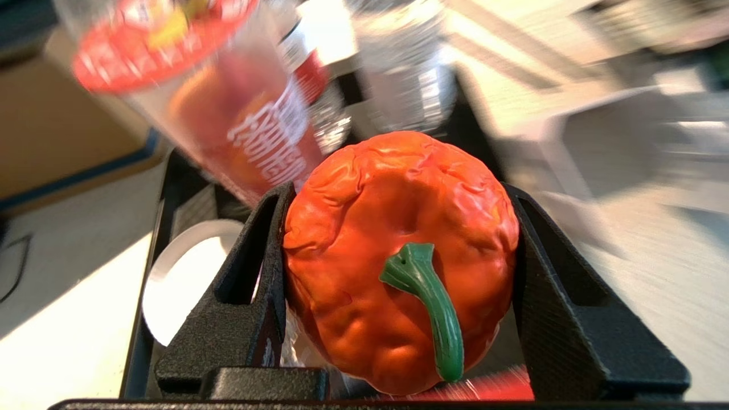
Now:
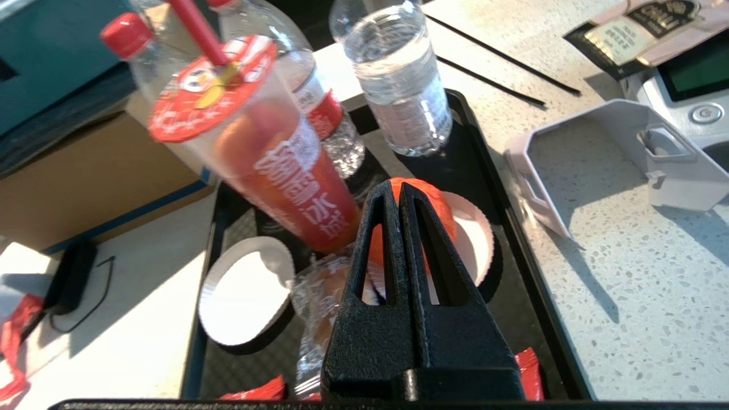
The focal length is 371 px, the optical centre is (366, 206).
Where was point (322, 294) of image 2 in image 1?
hidden
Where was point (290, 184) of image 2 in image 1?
[271, 161]
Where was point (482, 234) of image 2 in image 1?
hidden
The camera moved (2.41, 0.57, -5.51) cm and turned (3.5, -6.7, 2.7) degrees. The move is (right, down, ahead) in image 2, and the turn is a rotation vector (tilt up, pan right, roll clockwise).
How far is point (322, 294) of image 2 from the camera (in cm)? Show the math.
Match in image 1: hidden, so can't triangulate
Depth by eye ≈ 31.4 cm
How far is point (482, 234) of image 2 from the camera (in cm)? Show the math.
Match in image 1: hidden, so can't triangulate
Depth by eye ≈ 29.9 cm
